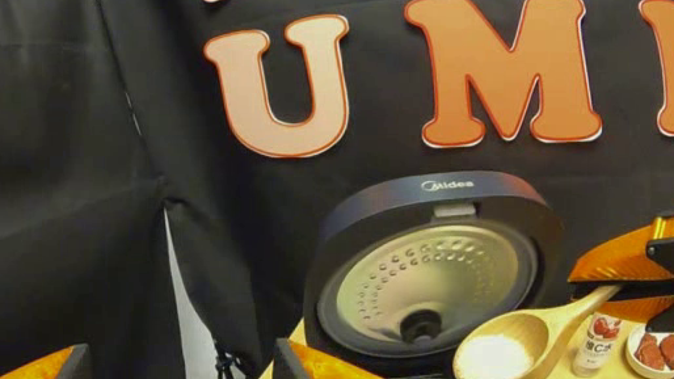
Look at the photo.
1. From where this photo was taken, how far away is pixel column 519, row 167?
0.774m
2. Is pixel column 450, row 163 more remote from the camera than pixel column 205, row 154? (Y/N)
N
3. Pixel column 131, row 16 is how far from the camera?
0.922m
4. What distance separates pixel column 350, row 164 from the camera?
0.892m
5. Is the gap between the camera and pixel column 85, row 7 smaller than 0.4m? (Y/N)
N
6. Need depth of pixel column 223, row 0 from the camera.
0.866m
